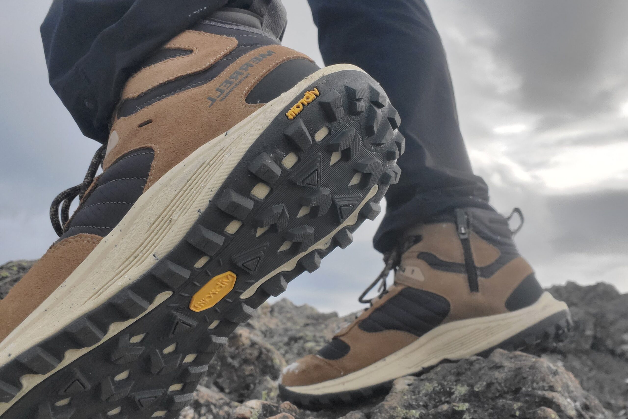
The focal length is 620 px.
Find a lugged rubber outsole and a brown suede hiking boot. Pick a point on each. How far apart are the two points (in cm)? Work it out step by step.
Lugged rubber outsole: at (515, 343), depth ~ 54.6 cm
Brown suede hiking boot: at (433, 312), depth ~ 55.5 cm
Difference across the image ~ 7.5 cm
Depth difference = 55.5 - 54.6 = 0.9 cm
Total distance = sqrt(difference across the image**2 + depth difference**2) = sqrt(7.5**2 + 0.9**2) = 7.6 cm
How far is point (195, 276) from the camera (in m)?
0.386
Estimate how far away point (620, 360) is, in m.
0.698
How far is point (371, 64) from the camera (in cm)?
56.5
